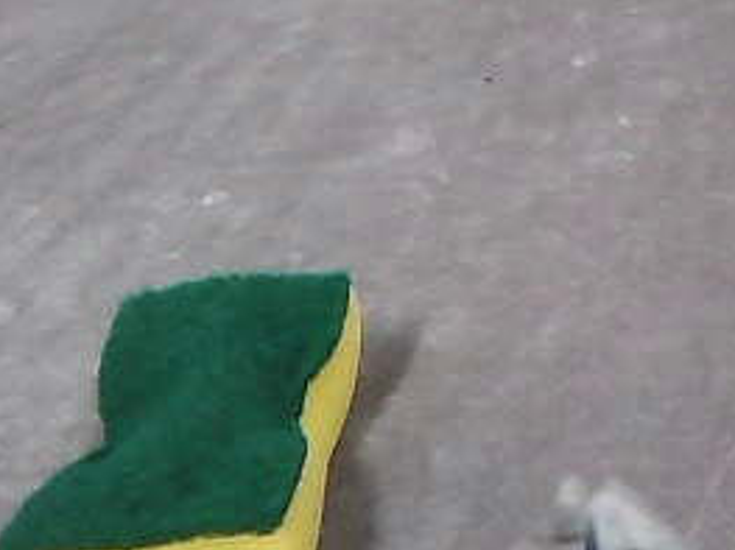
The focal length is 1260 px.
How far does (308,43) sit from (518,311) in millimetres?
270

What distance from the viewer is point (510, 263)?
404 millimetres

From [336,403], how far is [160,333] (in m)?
0.050

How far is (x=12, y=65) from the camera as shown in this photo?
0.673m

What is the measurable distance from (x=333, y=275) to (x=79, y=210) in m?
0.185

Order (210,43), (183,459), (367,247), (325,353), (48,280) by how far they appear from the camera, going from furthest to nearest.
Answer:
1. (210,43)
2. (48,280)
3. (367,247)
4. (325,353)
5. (183,459)

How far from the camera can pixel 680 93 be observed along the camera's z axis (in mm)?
473

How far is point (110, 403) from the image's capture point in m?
0.345

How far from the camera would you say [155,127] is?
56.7 cm

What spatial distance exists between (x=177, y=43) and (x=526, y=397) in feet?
1.189

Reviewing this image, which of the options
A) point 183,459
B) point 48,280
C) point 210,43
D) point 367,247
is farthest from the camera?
point 210,43

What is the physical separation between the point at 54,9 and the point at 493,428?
1.607 feet

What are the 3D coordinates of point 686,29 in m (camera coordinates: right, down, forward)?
(0.134, -0.105, 0.522)

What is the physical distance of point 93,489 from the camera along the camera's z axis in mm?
308

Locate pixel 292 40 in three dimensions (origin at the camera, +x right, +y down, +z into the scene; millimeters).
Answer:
(-35, -112, 616)

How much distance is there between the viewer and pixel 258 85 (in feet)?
1.907

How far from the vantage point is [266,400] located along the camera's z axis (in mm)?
326

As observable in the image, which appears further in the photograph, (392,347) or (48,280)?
(48,280)

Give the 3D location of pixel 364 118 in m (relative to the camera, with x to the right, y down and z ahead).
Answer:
(-0.001, -0.064, 0.525)

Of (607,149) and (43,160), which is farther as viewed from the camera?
(43,160)

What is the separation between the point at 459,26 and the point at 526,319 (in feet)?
0.805

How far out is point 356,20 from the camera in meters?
0.622

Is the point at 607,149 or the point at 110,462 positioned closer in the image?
the point at 110,462
